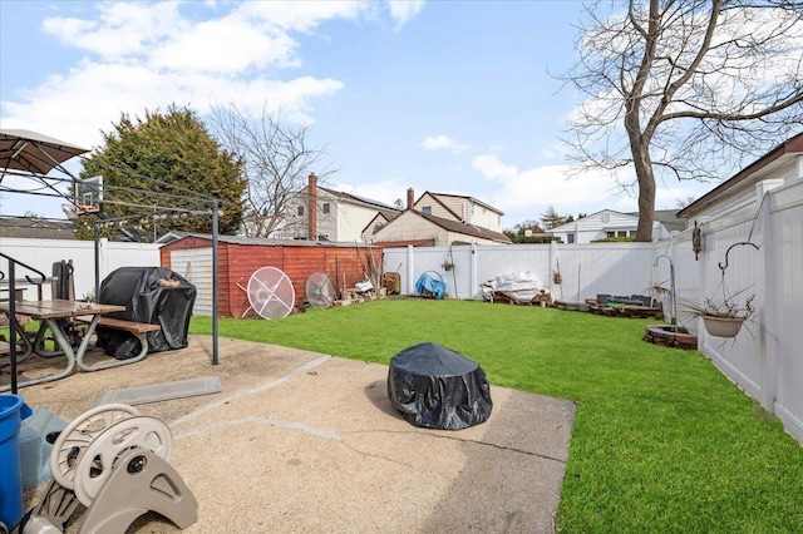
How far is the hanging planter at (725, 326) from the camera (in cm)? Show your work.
Opposite edges: (701, 318), (744, 320)
Actual size ~ 40.2 cm
Size in the image = sqrt((744 - 701)**2 + (320 - 318)**2) = 43 px
Focal length ~ 380 px
Distance = focal length * actual size / size in the image = 380 * 40.2 / 43 = 355.3 cm
